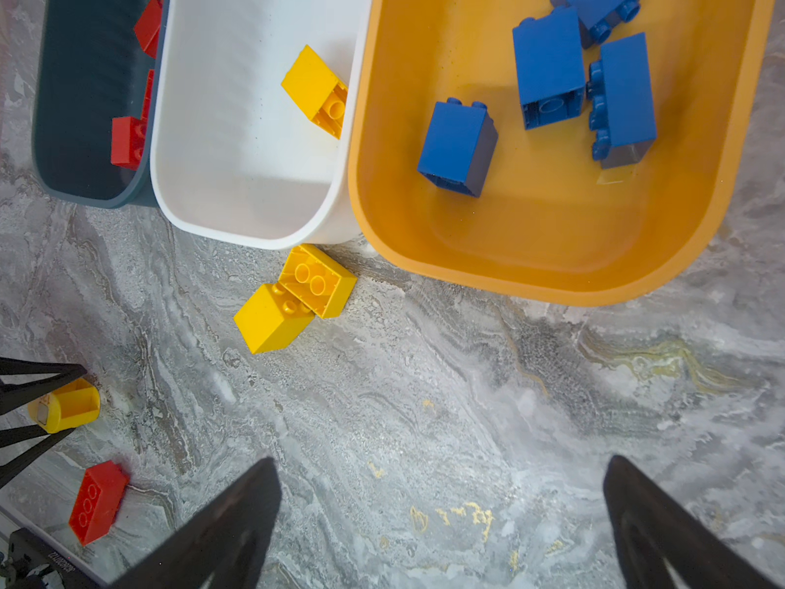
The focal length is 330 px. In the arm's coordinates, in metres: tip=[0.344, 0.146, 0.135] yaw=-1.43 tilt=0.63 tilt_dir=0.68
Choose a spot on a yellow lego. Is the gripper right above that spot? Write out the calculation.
Yellow lego: at (316, 91)
Going straight down, the gripper lands at: (502, 384)
Gap right in the picture ≈ -0.113 m
Gap up in the picture ≈ 0.181 m
Picture right, in the arm's axes = (cos(yaw), sin(yaw)) = (cos(-1.43), sin(-1.43)) = (0.140, -0.990)
Picture up, in the arm's axes = (-sin(yaw), cos(yaw)) = (0.990, 0.140)
Move = gap right × picture right + gap up × picture up = -0.113 × (0.140, -0.990) + 0.181 × (0.990, 0.140) = (0.163, 0.137) m
Target = tip + move = (0.344, 0.146) + (0.163, 0.137) = (0.507, 0.283) m
Length of the move = √(0.163² + 0.137²) = 0.213 m
Lined up (within 0.02 m)? 0.213 ≥ 0.02, so no
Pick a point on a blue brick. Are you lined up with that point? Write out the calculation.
Blue brick: at (549, 52)
Going straight down, the gripper lands at: (502, 384)
Gap right in the picture ≈ 0.032 m
Gap up in the picture ≈ 0.165 m
Picture right, in the arm's axes = (cos(yaw), sin(yaw)) = (cos(-1.43), sin(-1.43)) = (0.140, -0.990)
Picture up, in the arm's axes = (-sin(yaw), cos(yaw)) = (0.990, 0.140)
Move = gap right × picture right + gap up × picture up = 0.032 × (0.140, -0.990) + 0.165 × (0.990, 0.140) = (0.168, -0.009) m
Target = tip + move = (0.344, 0.146) + (0.168, -0.009) = (0.512, 0.137) m
Length of the move = √(0.168² + (-0.009)²) = 0.168 m
Lined up (within 0.02 m)? 0.168 ≥ 0.02, so no
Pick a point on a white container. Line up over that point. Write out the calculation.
White container: at (248, 166)
Going straight down, the gripper lands at: (502, 384)
Gap right in the picture ≈ -0.210 m
Gap up in the picture ≈ 0.159 m
Picture right, in the arm's axes = (cos(yaw), sin(yaw)) = (cos(-1.43), sin(-1.43)) = (0.140, -0.990)
Picture up, in the arm's axes = (-sin(yaw), cos(yaw)) = (0.990, 0.140)
Move = gap right × picture right + gap up × picture up = -0.210 × (0.140, -0.990) + 0.159 × (0.990, 0.140) = (0.128, 0.230) m
Target = tip + move = (0.344, 0.146) + (0.128, 0.230) = (0.472, 0.376) m
Length of the move = √(0.128² + 0.230²) = 0.263 m
Already lined up (within 0.02 m)? 0.263 ≥ 0.02, so no
